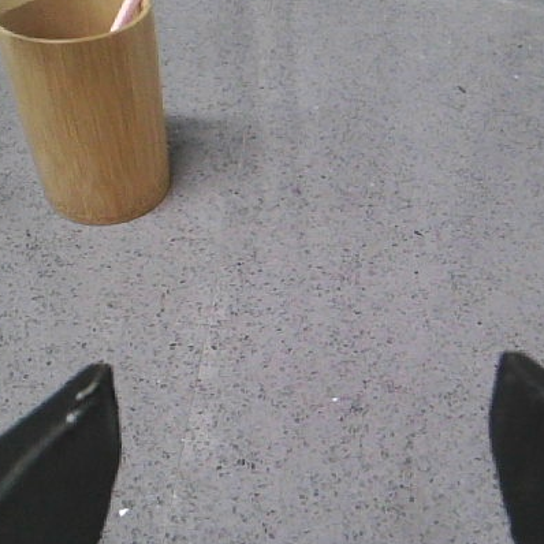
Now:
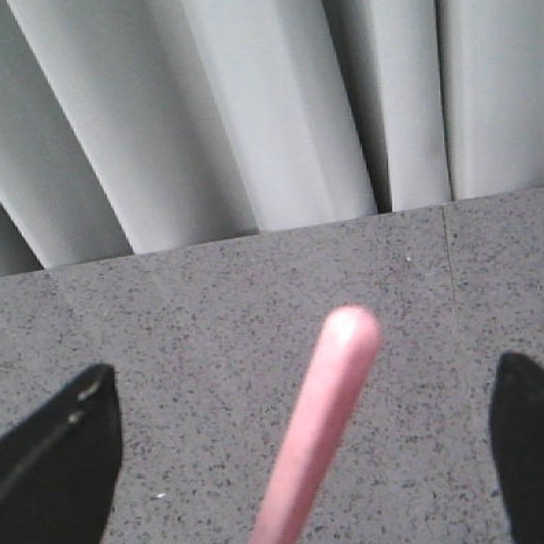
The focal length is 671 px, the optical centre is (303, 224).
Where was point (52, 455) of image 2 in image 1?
on the gripper
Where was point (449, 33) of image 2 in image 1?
out of view
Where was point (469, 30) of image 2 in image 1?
out of view
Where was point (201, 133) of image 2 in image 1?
out of view
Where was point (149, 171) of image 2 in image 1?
out of view
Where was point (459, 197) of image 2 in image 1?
out of view
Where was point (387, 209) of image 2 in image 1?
out of view
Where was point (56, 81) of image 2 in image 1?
out of view
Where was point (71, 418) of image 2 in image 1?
on the gripper
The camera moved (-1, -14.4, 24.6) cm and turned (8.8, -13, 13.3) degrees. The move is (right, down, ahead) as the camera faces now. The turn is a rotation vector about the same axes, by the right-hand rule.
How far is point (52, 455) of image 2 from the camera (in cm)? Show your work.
Same point in image 1: it moves with the camera, so can't triangulate
Estimated depth ≈ 8.5 cm
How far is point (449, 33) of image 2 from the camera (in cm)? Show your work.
Same point in image 1: out of view, so can't triangulate
Estimated depth ≈ 39.2 cm
